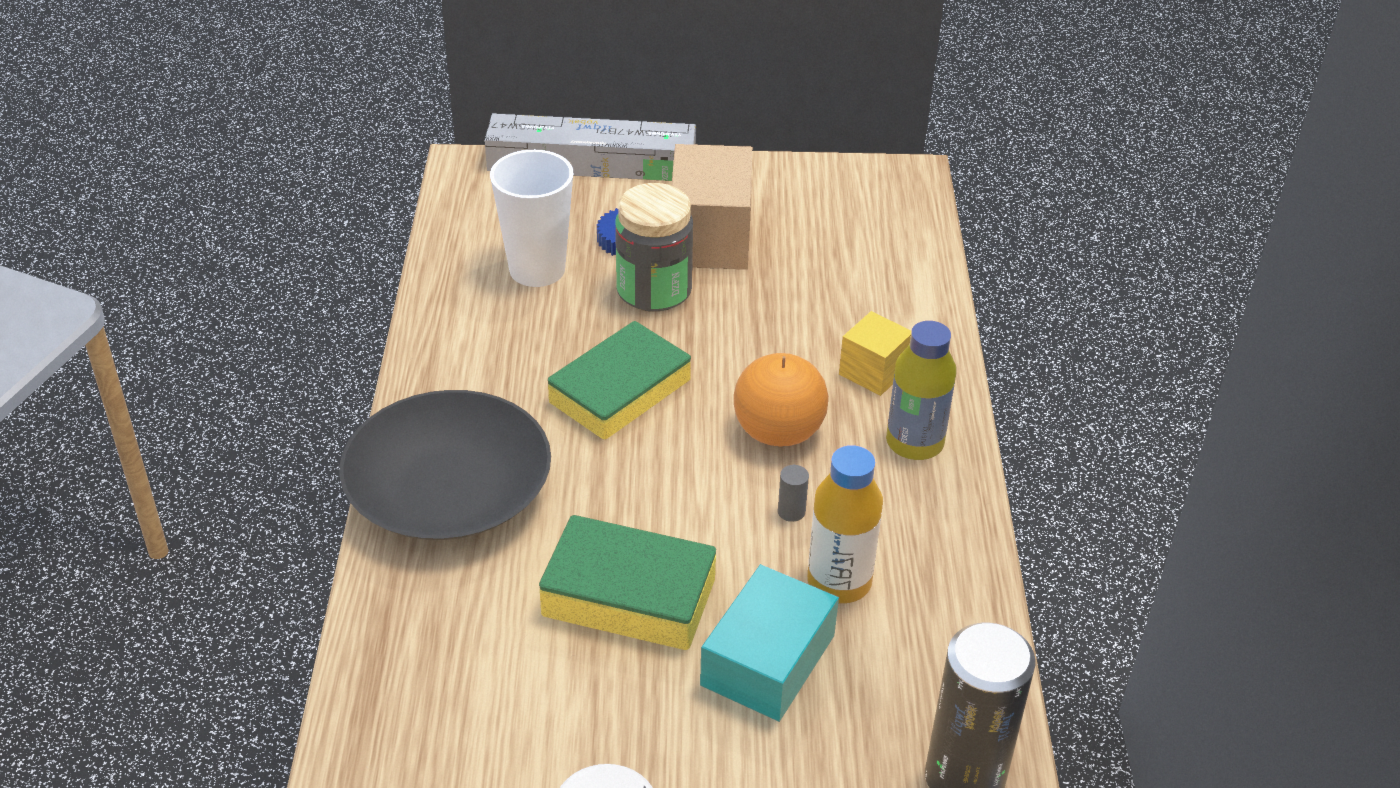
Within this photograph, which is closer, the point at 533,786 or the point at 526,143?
the point at 533,786

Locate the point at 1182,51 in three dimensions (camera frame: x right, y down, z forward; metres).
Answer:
(1.019, -0.723, 3.529)

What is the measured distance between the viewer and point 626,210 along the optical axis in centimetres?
139.7

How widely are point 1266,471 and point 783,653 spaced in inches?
31.02

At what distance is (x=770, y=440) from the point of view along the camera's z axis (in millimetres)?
1303

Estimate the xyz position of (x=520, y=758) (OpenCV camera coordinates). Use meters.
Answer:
(-0.119, 0.242, 1.109)

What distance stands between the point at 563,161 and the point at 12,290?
105.3 centimetres

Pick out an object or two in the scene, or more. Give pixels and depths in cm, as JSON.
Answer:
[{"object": "bottle", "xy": [846, 526], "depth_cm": 115.8}, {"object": "cup", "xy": [534, 216], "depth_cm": 141.1}]

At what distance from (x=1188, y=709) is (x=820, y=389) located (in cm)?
88.9

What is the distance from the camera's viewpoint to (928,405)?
128.3 centimetres

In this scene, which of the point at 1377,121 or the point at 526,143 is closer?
the point at 1377,121

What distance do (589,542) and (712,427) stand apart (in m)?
0.186

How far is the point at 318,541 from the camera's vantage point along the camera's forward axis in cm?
246.1

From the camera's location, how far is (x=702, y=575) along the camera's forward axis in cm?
118.3

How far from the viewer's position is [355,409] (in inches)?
105.12

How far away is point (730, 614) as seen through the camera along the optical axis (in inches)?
45.15

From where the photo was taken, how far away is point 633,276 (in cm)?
142.3

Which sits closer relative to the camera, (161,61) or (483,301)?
(483,301)
